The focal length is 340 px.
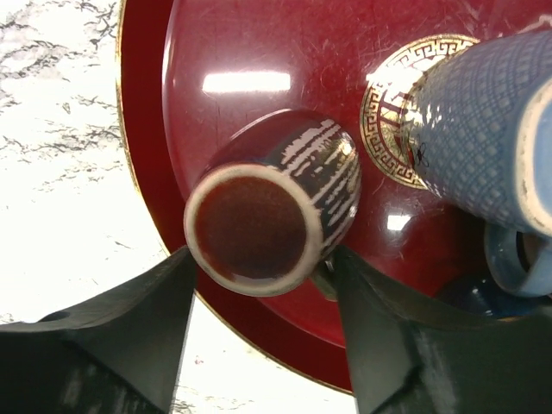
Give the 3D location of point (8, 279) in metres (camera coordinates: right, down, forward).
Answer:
(-0.201, 0.052, 0.249)

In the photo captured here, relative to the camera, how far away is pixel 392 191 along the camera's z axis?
0.566ft

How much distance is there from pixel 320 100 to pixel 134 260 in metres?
0.154

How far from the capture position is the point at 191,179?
0.191 metres

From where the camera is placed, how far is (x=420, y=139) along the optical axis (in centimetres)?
12.6

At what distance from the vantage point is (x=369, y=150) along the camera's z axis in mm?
169

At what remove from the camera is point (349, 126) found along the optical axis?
0.168 meters

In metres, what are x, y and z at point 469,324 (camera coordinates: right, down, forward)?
(0.035, 0.021, 0.061)

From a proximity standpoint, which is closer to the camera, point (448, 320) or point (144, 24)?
point (448, 320)

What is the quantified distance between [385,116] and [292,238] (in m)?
0.095

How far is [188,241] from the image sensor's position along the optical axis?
0.111m

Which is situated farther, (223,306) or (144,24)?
(223,306)

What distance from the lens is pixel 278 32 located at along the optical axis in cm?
16.2

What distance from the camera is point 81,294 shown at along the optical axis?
23.9cm

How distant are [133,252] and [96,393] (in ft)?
0.529

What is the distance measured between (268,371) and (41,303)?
0.576 feet

